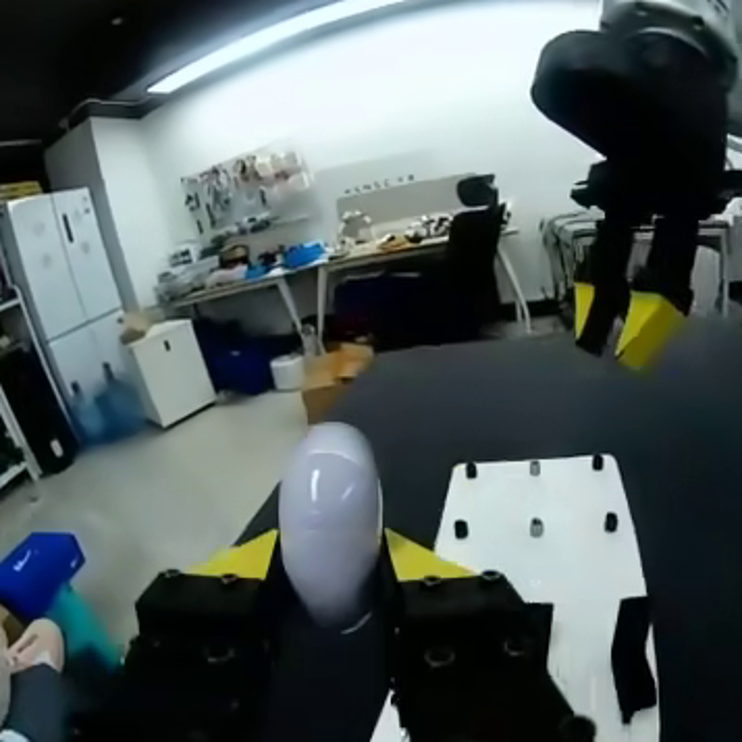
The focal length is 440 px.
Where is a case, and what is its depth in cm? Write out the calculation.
Pixel: (331, 506)
Edge pixels: (279, 524), (381, 524)
Apparent size = 381 − 279 = 102 px
Actual size ≈ 2.2 cm
Depth = focal length × actual size / apparent size = 440 × 2.2 / 102 = 9.5 cm
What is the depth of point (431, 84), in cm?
259.1
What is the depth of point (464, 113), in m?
2.598
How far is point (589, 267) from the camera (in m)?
0.208
